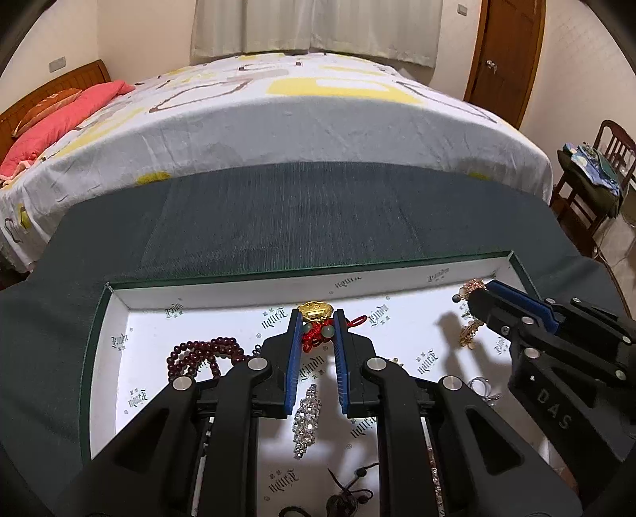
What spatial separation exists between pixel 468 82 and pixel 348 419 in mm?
2279

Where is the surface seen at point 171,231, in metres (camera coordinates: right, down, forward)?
(-0.167, -0.029, 0.242)

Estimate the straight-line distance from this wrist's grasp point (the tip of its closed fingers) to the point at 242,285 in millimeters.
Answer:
54

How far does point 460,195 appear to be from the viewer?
0.304 meters

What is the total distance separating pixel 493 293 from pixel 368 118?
29.5 cm

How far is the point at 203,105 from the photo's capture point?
30.3 cm

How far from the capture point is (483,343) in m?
0.149

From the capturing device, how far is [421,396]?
0.064m

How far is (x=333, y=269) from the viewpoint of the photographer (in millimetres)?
152

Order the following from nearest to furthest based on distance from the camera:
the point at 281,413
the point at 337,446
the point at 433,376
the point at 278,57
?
the point at 281,413, the point at 337,446, the point at 433,376, the point at 278,57

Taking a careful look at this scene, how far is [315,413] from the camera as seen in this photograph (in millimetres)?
122

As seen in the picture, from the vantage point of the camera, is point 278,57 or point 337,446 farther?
point 278,57

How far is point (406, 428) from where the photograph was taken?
47 millimetres

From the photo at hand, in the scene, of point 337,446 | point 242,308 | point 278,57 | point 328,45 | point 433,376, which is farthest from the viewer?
point 328,45

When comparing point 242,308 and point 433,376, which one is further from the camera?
point 242,308

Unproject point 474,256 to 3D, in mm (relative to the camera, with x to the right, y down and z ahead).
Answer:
(122, 0, 165)

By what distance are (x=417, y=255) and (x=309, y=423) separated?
0.186 meters

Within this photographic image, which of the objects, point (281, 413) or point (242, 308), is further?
point (242, 308)

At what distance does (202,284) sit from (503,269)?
0.798 feet

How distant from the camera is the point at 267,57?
1.020 m

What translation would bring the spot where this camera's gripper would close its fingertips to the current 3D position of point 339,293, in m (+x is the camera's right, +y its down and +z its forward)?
(0.015, -0.009, 0.037)

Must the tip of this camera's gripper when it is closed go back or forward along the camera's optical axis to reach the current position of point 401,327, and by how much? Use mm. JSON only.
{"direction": "forward", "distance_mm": 30}

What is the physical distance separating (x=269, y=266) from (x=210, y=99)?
1.107ft

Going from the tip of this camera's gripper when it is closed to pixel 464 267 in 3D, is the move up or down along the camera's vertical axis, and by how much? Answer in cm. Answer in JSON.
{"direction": "up", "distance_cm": 2.7}

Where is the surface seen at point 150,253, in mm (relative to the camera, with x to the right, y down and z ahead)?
(-181, -3, 220)

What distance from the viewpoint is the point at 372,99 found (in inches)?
11.75

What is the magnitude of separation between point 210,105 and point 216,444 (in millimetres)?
403
